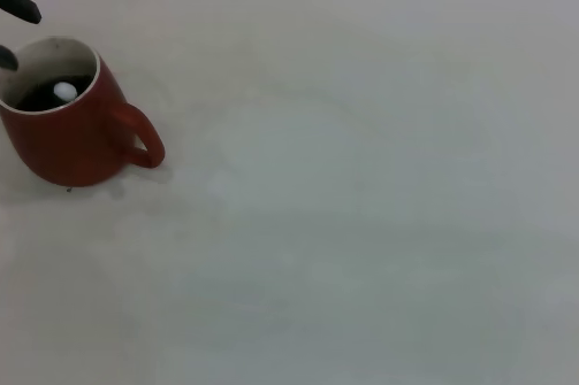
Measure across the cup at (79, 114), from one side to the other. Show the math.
Physical size ≈ 9.8 cm
Opposite edges: (21, 159), (118, 85)
Apparent size = √((118 − 21)² + (159 − 85)²) = 122 px
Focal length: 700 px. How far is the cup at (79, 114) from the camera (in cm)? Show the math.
Depth = focal length × physical size / apparent size = 700 × 9.8 / 122 = 56.2 cm
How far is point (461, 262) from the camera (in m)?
0.536
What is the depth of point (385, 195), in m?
0.567
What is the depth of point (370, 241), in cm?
54.6
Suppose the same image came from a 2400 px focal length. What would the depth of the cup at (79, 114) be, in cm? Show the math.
Depth = focal length × physical size / apparent size = 2400 × 9.8 / 122 = 192.8 cm
